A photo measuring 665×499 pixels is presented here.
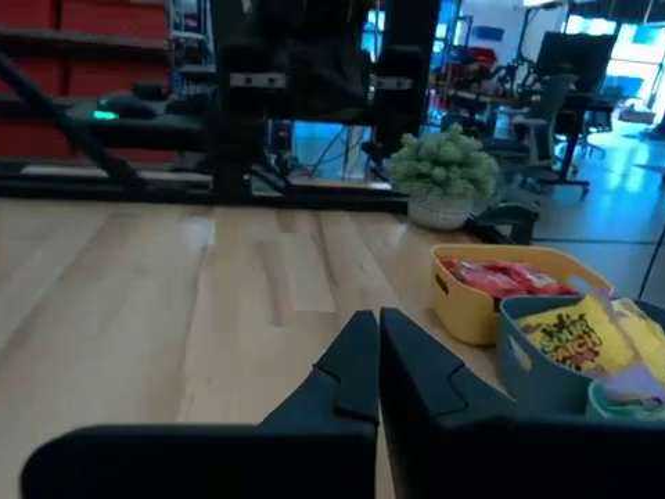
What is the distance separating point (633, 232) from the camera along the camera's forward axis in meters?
3.596

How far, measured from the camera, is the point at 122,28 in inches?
89.21

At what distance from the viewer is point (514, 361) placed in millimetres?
338

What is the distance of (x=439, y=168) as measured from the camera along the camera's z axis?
63.8cm

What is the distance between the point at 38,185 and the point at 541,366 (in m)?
0.688

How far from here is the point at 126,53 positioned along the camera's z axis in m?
2.277

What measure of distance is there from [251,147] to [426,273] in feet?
1.089

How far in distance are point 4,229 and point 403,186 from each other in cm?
52.3

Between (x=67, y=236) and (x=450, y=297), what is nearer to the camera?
(x=450, y=297)

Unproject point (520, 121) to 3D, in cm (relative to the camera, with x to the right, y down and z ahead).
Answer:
(152.3, -103.9, 368.9)

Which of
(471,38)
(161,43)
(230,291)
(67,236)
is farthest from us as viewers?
(471,38)

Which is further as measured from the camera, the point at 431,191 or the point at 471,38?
the point at 471,38

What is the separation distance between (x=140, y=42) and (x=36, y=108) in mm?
1947

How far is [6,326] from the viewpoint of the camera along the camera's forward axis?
0.360 metres

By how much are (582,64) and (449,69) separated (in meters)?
1.214

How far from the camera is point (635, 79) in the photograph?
4.438m

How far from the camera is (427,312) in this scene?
452mm

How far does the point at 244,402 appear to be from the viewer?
1.020 feet

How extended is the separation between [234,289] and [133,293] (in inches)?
3.79

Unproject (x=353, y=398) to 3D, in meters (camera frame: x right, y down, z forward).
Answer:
(0.003, 0.021, 0.064)

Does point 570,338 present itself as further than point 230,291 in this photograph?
No

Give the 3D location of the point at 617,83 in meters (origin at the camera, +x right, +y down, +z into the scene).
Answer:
(2.793, -1.624, 4.461)

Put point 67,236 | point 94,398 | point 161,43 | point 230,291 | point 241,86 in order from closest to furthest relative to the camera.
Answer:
point 94,398 → point 241,86 → point 230,291 → point 67,236 → point 161,43
